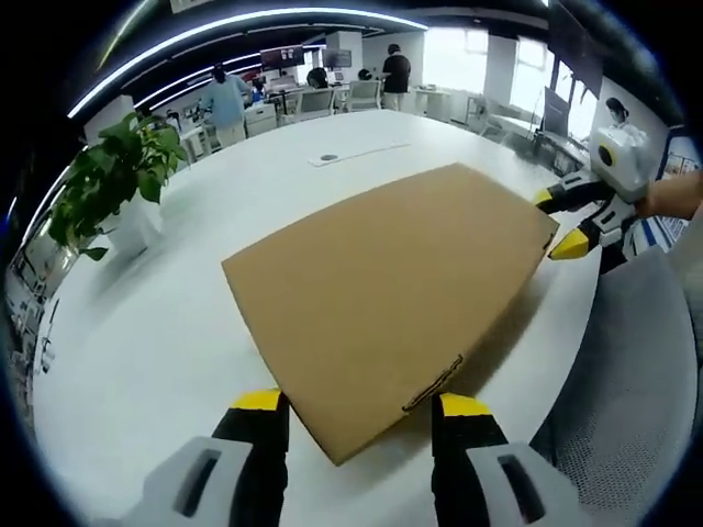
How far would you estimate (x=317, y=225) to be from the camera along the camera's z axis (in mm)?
163

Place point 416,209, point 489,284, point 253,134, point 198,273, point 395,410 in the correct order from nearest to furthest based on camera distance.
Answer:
point 395,410 → point 489,284 → point 416,209 → point 198,273 → point 253,134

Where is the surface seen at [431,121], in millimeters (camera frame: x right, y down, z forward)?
(307, -741, 816)

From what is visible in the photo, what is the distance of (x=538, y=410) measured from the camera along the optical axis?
6.04 inches

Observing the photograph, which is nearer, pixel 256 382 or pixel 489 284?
pixel 489 284

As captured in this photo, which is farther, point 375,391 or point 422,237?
point 422,237

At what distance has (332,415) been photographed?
0.292 ft

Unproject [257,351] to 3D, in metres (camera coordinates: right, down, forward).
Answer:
(-0.104, 0.065, 0.206)

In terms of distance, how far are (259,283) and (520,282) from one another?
0.171 metres

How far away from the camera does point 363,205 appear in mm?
177

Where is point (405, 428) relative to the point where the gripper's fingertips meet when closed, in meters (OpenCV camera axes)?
(0.038, 0.066, 0.038)

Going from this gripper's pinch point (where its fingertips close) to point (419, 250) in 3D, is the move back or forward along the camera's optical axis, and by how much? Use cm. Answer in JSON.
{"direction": "forward", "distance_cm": 2.3}

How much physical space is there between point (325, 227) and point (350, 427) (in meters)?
0.129

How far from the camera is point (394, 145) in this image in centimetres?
54.7

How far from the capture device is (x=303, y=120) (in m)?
1.898

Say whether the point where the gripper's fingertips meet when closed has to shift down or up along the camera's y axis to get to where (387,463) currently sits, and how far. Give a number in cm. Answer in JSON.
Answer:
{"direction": "down", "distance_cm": 9.1}

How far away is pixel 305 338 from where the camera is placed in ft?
0.365

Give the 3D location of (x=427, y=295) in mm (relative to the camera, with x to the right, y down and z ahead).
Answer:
(36, 6, 126)

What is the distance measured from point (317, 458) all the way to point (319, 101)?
2.658 meters

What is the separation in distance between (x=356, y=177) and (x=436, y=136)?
44.5 cm

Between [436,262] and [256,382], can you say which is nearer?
[436,262]

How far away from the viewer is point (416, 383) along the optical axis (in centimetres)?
9.8

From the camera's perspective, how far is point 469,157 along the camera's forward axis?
1.692 feet

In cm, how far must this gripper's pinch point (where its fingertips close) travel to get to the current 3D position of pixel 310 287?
5.7

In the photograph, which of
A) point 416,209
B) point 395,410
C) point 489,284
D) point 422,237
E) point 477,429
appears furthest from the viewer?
point 416,209

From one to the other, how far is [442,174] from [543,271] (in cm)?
20.6

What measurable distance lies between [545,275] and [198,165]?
1.057m
